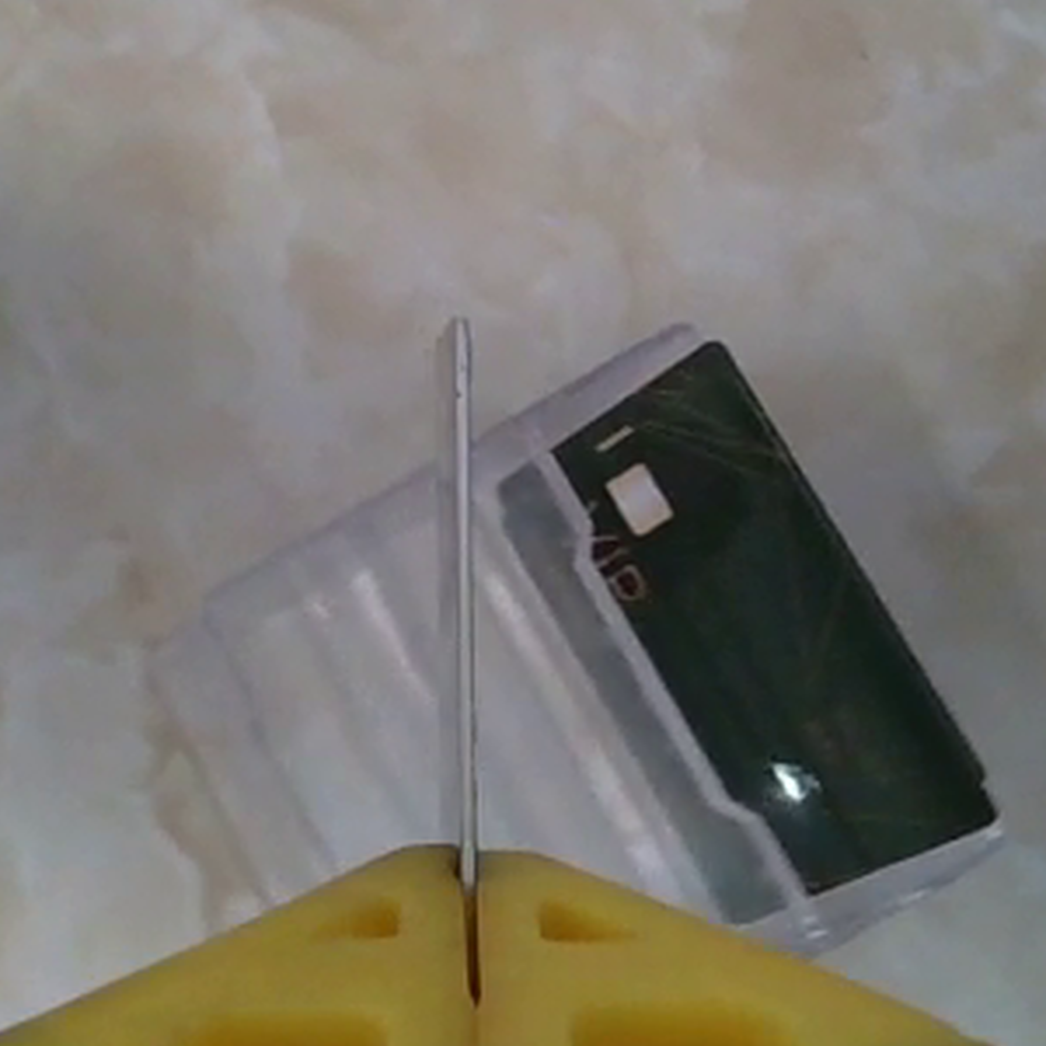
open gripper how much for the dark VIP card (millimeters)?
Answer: 39mm
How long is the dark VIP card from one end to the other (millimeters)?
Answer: 89mm
